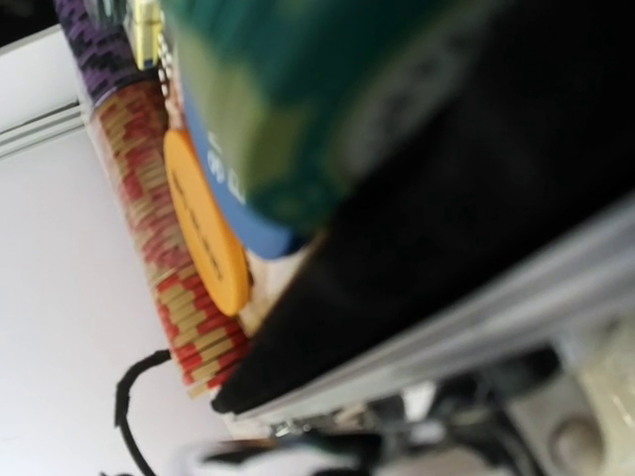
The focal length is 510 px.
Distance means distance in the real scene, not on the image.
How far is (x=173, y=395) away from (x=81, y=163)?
386 millimetres

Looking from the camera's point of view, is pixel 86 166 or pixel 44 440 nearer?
pixel 44 440

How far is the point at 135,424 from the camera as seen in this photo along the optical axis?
698mm

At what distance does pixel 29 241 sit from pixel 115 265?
0.138 m

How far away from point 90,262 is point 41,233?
8.9 centimetres

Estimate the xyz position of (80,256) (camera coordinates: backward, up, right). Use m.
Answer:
(-0.722, -0.027, -0.349)

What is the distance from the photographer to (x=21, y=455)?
0.632m

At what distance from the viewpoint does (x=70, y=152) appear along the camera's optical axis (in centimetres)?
74.9

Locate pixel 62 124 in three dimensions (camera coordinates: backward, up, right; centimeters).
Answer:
(-71.7, 17.4, -38.3)

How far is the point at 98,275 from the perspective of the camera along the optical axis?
2.376 feet

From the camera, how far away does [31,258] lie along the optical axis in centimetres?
69.9

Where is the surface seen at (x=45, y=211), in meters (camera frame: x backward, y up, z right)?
(-0.719, 0.041, -0.409)

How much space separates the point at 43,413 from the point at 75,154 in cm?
39.7

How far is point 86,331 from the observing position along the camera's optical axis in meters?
0.703

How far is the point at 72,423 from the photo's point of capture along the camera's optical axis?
66.8cm

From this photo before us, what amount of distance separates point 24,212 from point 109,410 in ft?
1.064

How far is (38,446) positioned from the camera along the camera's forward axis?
25.34 inches

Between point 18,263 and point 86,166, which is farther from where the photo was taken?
point 86,166

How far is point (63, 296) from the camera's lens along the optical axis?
0.703 metres

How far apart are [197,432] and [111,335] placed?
0.639 feet
